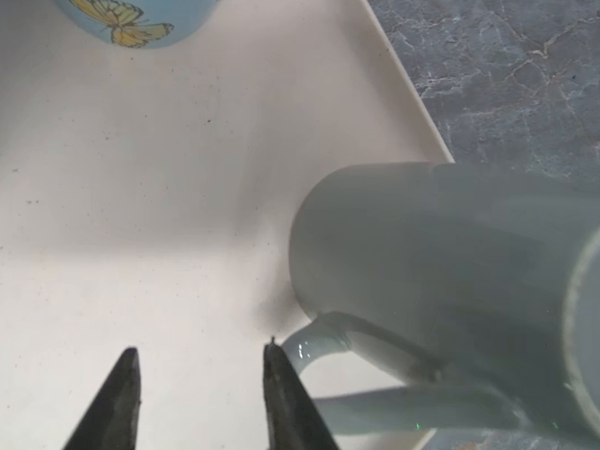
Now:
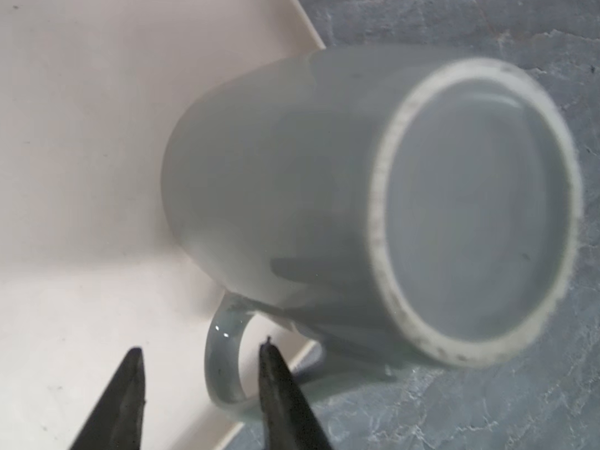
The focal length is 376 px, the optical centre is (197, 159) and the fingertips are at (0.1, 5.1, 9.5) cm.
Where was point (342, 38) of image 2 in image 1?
[459, 145]
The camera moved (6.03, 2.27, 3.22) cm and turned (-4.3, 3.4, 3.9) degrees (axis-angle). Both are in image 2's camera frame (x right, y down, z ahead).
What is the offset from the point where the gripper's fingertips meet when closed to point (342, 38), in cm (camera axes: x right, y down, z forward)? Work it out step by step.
In image 1: (459, 145)
Lens distortion: small
Without the rotation = (459, 145) rotated by (4.3, -3.4, -3.9) degrees = (426, 101)
Shift in x = 426 - 342 = 84 px
Pixels from centre = 426 - 197 = 229 px
Depth = (focal length * move right - pixels from centre * move ahead) / shift = (376 * 6.03 - 229 * 3.22) / 84 = (2267.28 - 737.38) / 84 = 1529.9 / 84 = 18.2 cm
Right of the camera ~ 7.0 cm
Down from the camera ~ -5.5 cm
Offset = (right, down, depth) - fingertips = (7.0, -5.5, 18.2) - (0.1, 5.1, 9.5) = (6.9, -10.6, 8.7) cm
Between the fingers? no
